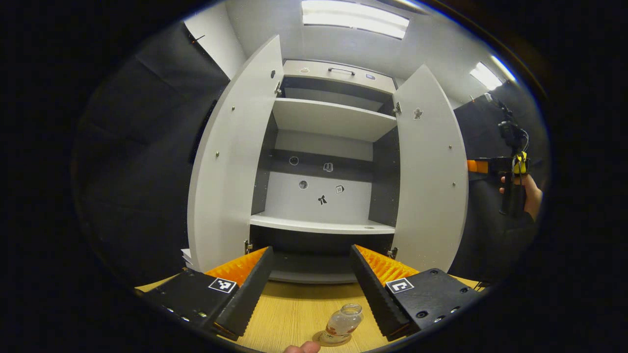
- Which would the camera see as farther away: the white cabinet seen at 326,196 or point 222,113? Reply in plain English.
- For the white cabinet seen at 326,196 versus point 222,113, the deeper object is the white cabinet seen at 326,196.
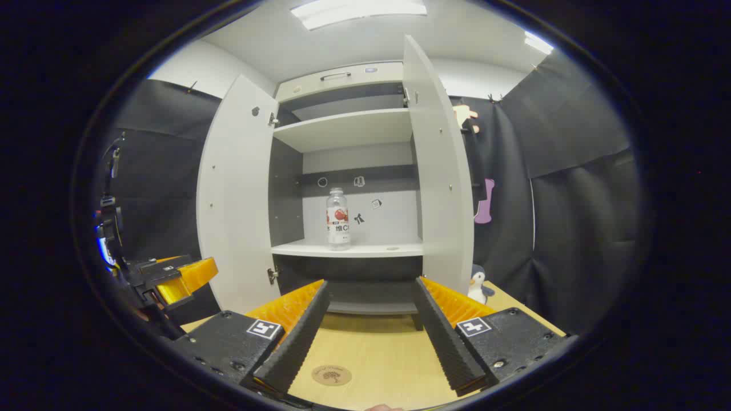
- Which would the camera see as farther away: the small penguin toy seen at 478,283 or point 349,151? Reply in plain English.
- For the small penguin toy seen at 478,283 versus point 349,151, the deeper object is point 349,151.
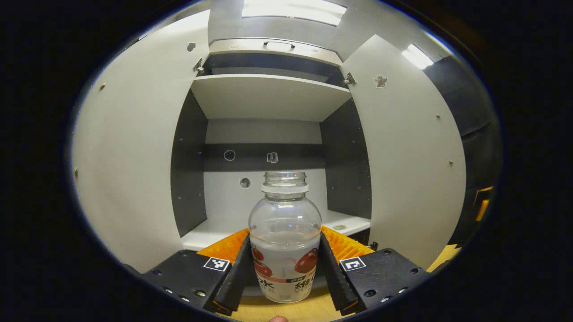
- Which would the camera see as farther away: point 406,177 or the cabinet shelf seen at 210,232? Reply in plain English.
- For point 406,177 versus the cabinet shelf seen at 210,232, the deeper object is the cabinet shelf seen at 210,232.
